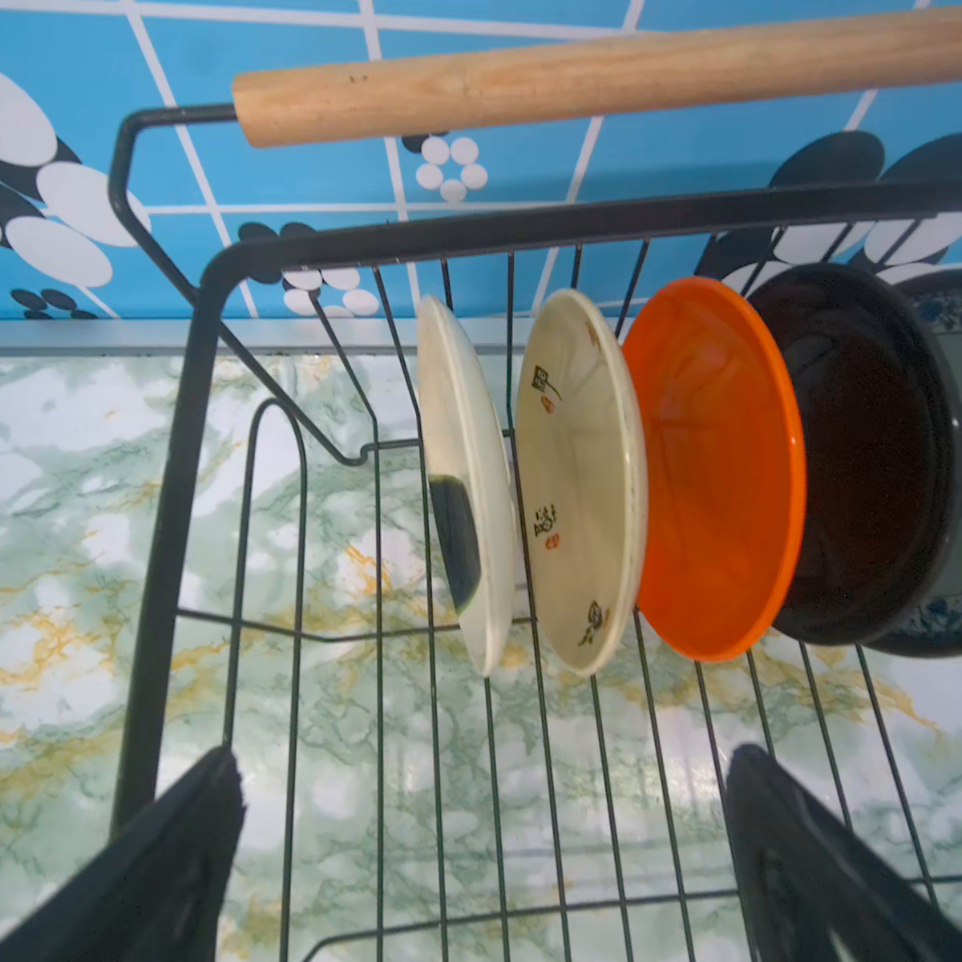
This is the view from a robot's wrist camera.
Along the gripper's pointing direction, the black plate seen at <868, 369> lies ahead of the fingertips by 13.6 cm.
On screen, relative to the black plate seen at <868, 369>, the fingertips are lower.
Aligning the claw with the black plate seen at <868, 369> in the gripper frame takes 14.8 cm to the right and 3.0 cm up.
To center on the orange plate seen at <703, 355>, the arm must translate right.
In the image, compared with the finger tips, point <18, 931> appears lower.
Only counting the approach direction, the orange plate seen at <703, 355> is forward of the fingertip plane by 15.8 cm.
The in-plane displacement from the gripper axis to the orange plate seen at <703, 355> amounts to 9.5 cm to the right and 2.8 cm up.
